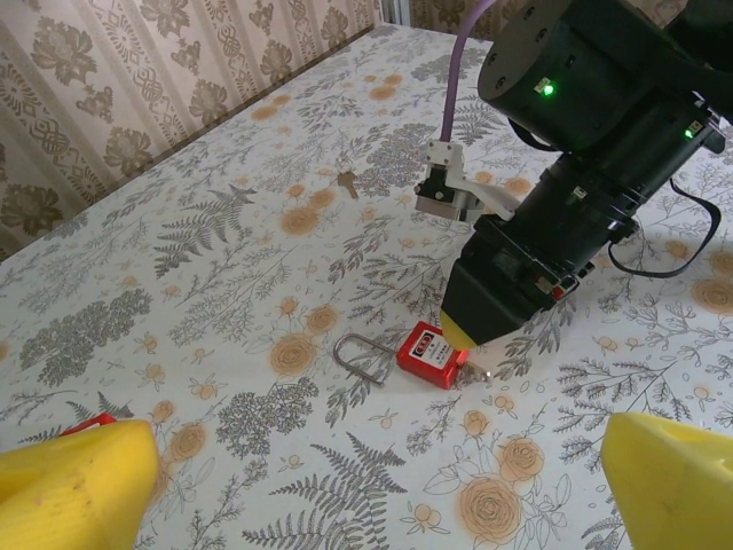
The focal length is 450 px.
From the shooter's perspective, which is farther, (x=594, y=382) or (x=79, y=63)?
(x=79, y=63)

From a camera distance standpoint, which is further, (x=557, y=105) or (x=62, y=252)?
(x=62, y=252)

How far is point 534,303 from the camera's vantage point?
27.3cm

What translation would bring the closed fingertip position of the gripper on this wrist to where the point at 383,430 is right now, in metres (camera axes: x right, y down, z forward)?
(0.008, 0.081, 0.240)

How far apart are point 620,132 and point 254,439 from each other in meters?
0.32

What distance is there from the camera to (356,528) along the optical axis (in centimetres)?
29.3

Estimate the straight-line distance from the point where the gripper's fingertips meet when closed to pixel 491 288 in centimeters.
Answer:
20.2

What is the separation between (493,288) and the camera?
280 mm

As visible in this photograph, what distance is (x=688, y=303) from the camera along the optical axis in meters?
0.36

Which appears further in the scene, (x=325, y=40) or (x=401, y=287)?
(x=325, y=40)

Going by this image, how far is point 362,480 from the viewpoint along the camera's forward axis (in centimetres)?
31.3

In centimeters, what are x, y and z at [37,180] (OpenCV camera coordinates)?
(-41.7, -11.9, 55.2)

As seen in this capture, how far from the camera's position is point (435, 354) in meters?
0.34

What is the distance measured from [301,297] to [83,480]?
35.7 cm

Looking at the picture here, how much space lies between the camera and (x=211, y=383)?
38.2 centimetres

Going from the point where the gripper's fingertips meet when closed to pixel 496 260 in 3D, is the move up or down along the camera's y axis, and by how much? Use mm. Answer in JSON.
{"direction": "up", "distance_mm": 44}

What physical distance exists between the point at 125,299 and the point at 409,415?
12.66 inches

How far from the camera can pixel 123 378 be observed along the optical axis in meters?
0.40

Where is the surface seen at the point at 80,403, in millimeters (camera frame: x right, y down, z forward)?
(-254, 112, 387)

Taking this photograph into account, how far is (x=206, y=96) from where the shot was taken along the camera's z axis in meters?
0.67

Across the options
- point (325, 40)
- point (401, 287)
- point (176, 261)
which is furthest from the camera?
point (325, 40)

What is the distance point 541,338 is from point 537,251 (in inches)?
4.89

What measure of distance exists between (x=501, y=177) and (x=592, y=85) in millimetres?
293

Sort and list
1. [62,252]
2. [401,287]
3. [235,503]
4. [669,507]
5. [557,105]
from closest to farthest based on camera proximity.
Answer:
1. [669,507]
2. [557,105]
3. [235,503]
4. [401,287]
5. [62,252]

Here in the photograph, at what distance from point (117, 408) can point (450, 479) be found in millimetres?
283

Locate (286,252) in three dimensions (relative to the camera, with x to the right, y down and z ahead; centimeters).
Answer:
(-8.8, -2.4, 47.3)

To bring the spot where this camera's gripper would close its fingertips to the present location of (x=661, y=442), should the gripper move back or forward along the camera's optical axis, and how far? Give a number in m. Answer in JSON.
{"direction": "back", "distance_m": 0.018}
